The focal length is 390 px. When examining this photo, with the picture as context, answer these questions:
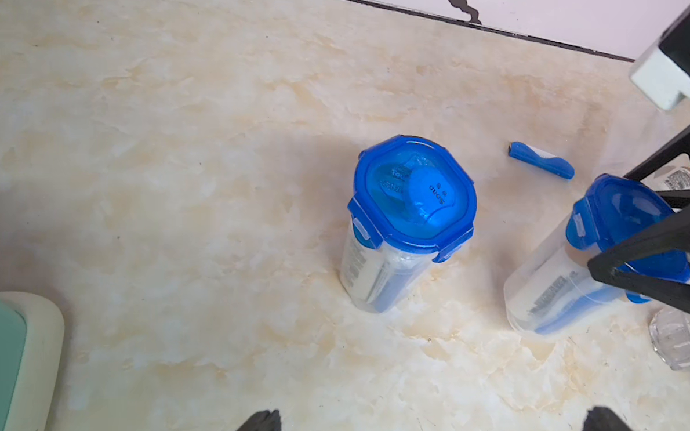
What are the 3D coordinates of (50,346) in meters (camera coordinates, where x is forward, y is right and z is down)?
(0.302, -0.186, 0.080)

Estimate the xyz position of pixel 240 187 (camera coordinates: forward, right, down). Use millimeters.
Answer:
(403, -94, -25)

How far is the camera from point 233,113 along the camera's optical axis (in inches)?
17.41

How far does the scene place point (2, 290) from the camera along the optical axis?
0.338 m

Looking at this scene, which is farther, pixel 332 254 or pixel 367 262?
pixel 332 254

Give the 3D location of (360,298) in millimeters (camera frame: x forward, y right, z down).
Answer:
(344, 16, 67)

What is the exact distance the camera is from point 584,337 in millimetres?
371

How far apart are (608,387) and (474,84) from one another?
395 millimetres

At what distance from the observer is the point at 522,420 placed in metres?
0.328

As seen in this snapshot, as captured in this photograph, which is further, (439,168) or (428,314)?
(428,314)

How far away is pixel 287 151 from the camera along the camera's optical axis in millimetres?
431

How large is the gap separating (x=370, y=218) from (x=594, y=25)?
0.693m

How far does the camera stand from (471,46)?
574 mm

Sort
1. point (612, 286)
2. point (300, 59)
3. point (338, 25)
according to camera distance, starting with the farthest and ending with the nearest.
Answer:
point (338, 25) → point (300, 59) → point (612, 286)

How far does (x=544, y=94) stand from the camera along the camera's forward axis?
1.799 feet

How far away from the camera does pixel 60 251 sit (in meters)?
0.357

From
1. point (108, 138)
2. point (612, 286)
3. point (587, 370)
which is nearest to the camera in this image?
point (612, 286)

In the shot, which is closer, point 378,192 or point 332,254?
point 378,192

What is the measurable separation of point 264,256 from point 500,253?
242 mm

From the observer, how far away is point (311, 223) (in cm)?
39.4

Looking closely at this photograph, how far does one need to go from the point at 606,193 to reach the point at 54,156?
17.62 inches

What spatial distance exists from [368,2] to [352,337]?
50.0 cm

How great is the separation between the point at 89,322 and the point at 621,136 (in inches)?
26.46
